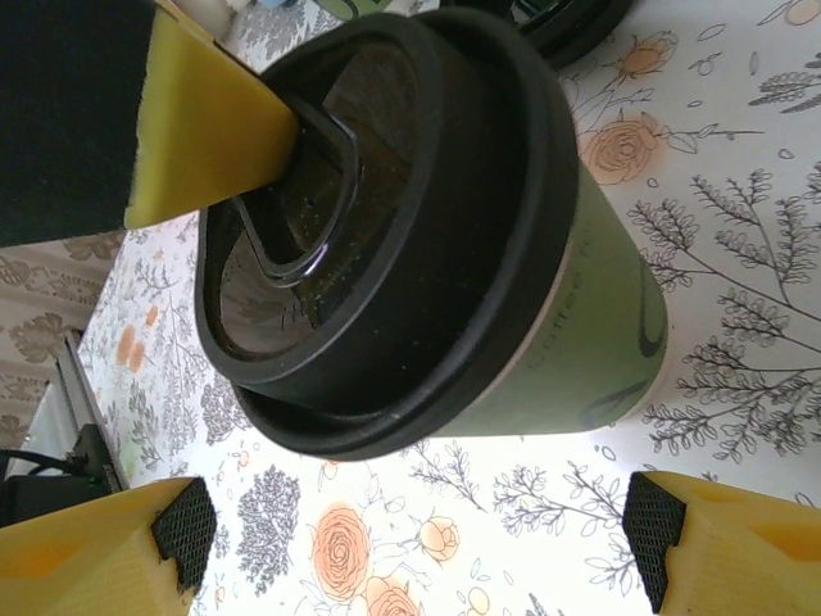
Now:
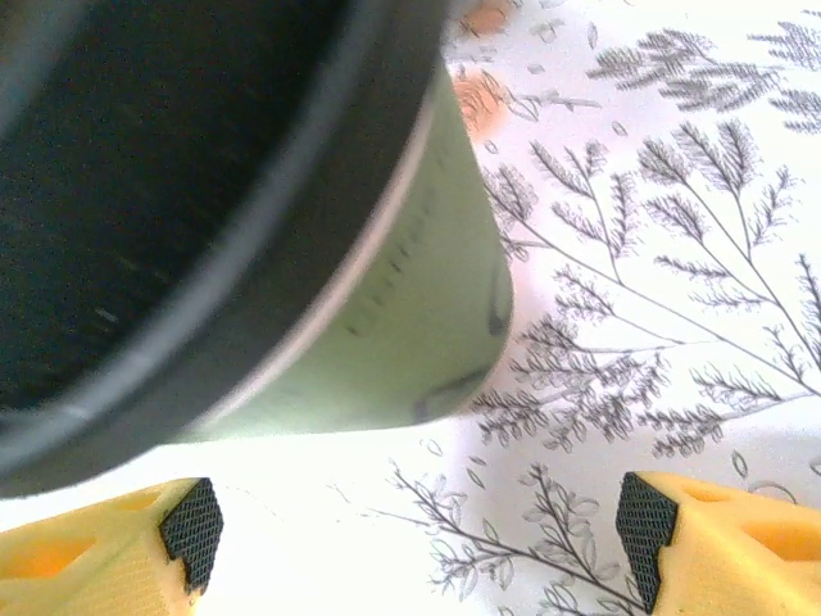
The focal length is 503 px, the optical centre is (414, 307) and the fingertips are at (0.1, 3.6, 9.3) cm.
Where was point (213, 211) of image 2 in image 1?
[460, 316]
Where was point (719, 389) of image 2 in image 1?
out of view
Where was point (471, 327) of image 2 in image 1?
[624, 352]
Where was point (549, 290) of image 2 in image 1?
[714, 314]
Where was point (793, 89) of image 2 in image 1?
out of view
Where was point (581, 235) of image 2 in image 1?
[746, 260]
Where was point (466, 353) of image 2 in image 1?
[621, 373]
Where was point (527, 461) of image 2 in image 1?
[697, 469]
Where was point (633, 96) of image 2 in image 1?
[799, 119]
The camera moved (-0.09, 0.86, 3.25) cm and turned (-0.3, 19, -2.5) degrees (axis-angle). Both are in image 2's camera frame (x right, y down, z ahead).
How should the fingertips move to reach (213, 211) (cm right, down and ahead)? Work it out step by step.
Match in image 1: (460, 316)
Lens distortion: small
With the camera's turn undone = (460, 316) rotated by (0.3, -19, 2.5) degrees = (290, 312)
Shift in y = 312 - 211 = 101 px
Pixels from centre = 312 - 307 = 5 px
Depth = (focal length * move down - pixels from centre * move ahead) / shift = (503 * 0.86 - 5 * 3.25) / 101 = (432.58 - 16.25) / 101 = 416.33 / 101 = 4.1 cm
Right of the camera = (x - centre x) * depth / focal length = (213 - 414) * 4.1 / 503 = -1.6 cm
Down from the camera = (y - centre y) * depth / focal length = (211 - 307) * 4.1 / 503 = -0.8 cm
Offset = (right, down, depth) - fingertips = (-1.6, -0.8, 4.1) - (0.1, 3.6, 9.3) = (-1.7, -4.4, -5.2) cm
Would closing now pinch that exact spot? no
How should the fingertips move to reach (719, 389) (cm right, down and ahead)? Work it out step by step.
Match in image 1: out of view, so can't triangulate
Estimated depth ≈ 11.6 cm
Right of the camera = (x - centre x) * depth / focal length = (719 - 414) * 11.6 / 503 = 7.0 cm
Down from the camera = (y - centre y) * depth / focal length = (389 - 307) * 11.6 / 503 = 1.9 cm
Offset = (right, down, depth) - fingertips = (7.0, 1.9, 11.6) - (0.1, 3.6, 9.3) = (6.9, -1.7, 2.3) cm
Would closing now pinch that exact spot? no
